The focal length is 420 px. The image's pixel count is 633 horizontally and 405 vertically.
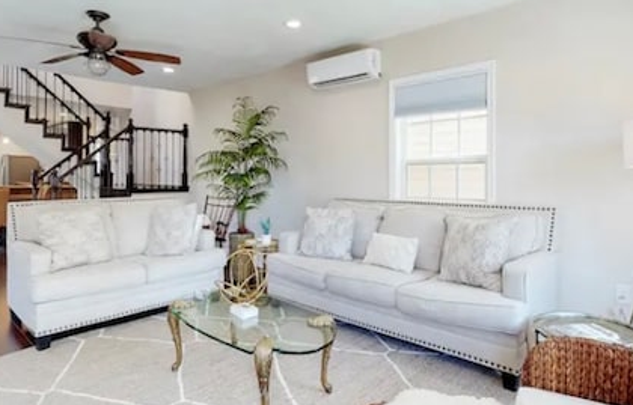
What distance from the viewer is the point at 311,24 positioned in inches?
148

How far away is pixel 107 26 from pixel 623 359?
169 inches

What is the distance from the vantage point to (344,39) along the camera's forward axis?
165 inches

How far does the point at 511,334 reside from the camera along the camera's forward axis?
8.50ft

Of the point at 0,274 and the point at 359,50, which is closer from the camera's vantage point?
the point at 359,50

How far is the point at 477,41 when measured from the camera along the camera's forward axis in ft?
11.6

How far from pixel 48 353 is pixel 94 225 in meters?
1.09

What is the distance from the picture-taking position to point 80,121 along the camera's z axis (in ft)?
23.4

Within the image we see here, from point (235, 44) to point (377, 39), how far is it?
4.83 feet

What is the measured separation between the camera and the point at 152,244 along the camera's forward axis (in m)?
4.06

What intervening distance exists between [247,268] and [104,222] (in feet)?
4.79

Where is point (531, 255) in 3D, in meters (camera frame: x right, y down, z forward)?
(1.47, 0.35, 2.95)

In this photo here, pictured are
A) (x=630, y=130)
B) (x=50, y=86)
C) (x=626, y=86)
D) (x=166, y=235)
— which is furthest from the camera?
(x=50, y=86)

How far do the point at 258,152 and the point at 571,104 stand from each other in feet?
11.0

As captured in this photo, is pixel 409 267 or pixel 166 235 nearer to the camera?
pixel 409 267

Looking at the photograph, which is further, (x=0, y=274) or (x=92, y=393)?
(x=0, y=274)

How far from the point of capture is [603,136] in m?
2.98

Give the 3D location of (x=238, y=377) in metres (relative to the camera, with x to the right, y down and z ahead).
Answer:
(-0.48, 1.07, 2.73)

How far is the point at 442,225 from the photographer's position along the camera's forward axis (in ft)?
11.4

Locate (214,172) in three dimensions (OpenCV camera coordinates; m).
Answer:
(-1.29, -0.40, 5.38)

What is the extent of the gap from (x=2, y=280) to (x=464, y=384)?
518cm

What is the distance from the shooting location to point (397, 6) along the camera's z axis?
11.0ft

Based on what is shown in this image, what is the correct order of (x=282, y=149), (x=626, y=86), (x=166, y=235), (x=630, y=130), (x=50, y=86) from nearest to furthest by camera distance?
(x=630, y=130), (x=626, y=86), (x=166, y=235), (x=282, y=149), (x=50, y=86)
